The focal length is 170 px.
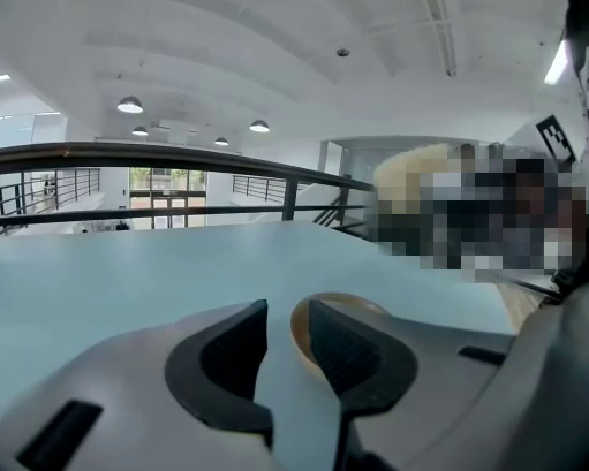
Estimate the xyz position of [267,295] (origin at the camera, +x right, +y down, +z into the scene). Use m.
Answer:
(-0.045, 0.105, 0.297)

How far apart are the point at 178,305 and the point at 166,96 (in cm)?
609.4

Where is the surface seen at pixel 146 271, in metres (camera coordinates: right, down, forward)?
(-0.291, 0.078, 0.285)

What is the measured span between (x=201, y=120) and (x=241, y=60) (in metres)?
2.941

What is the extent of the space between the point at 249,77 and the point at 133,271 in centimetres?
490.2

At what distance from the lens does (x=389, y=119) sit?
2960mm

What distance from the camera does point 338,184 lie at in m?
1.257

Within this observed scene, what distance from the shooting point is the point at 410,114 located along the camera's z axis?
104.13 inches

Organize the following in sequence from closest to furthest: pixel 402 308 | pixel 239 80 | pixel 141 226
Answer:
pixel 402 308 → pixel 239 80 → pixel 141 226

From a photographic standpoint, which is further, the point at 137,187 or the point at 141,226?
the point at 141,226

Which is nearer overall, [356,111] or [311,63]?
[311,63]

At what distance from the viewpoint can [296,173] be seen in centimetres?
90.3

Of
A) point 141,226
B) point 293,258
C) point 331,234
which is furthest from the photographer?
point 141,226

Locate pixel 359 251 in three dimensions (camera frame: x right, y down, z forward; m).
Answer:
(0.207, 0.054, 0.549)

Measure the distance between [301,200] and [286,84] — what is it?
10.385 ft

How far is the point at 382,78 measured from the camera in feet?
8.721

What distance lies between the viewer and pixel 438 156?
5.05 inches

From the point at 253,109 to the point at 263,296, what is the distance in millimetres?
6033

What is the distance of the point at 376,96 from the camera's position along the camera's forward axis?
2905 mm

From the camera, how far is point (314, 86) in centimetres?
353.8

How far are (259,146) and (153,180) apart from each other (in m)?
4.184

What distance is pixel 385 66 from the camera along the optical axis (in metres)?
2.213
